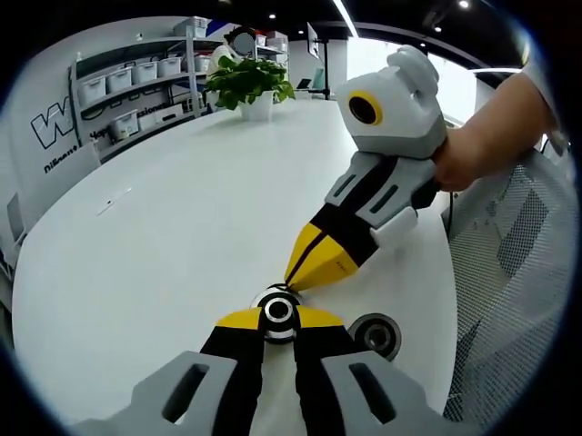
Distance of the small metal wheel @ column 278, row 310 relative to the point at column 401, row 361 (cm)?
10.7 cm.
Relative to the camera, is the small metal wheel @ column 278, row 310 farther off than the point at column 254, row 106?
No.
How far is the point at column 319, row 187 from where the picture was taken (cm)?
27.9 cm.
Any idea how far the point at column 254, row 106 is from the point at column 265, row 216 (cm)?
64.3 cm.
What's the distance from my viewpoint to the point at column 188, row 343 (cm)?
11.4 cm.
